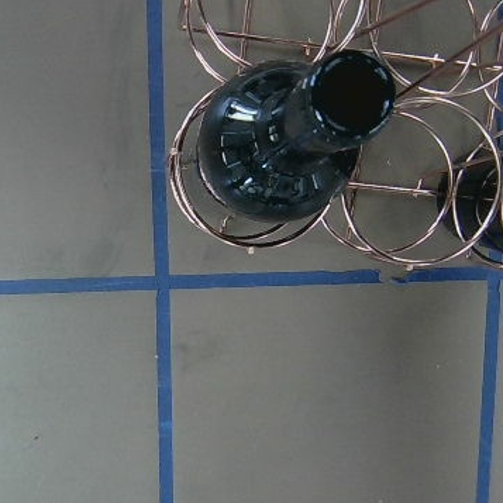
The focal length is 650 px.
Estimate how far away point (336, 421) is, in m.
0.476
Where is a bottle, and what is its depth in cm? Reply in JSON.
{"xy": [285, 128], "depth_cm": 23.6}
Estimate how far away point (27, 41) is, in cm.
42.6
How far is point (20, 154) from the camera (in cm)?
43.6
